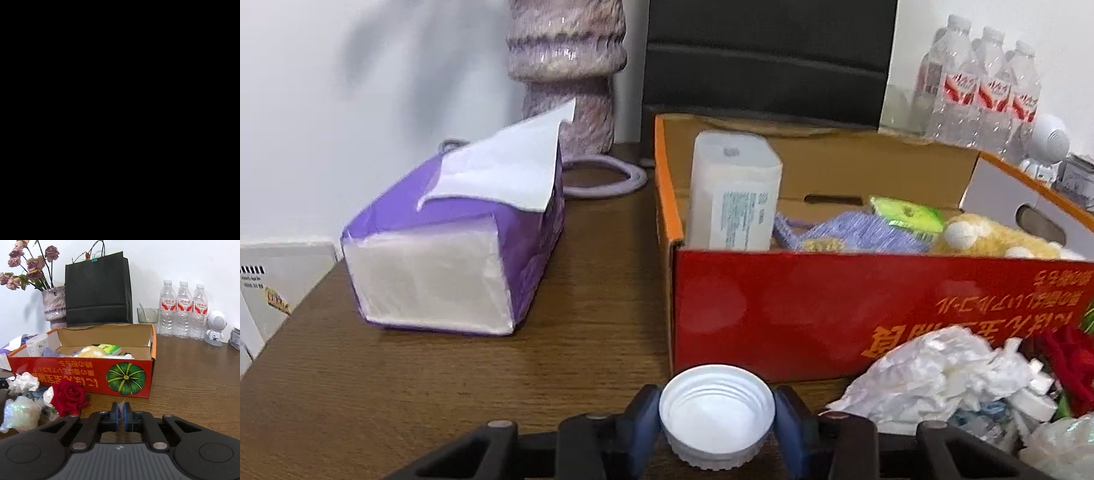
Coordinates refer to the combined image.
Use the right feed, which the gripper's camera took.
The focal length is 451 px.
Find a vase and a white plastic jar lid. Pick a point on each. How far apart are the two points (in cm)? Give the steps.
Vase: pixel (565, 44), depth ≈ 37.1 cm
White plastic jar lid: pixel (717, 418), depth ≈ 13.4 cm
Offset across the image ≈ 31.0 cm
Depth offset = 37.1 − 13.4 = 23.7 cm
Total distance = √(offset across the image² + depth offset²) = √(31.0² + 23.7²) = 39.0 cm
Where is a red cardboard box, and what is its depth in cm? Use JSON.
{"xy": [843, 308], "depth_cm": 17.7}
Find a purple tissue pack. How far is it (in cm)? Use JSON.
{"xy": [458, 248], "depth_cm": 18.0}
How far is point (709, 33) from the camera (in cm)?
38.8
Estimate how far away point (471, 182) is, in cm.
19.8
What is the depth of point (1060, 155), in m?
0.519
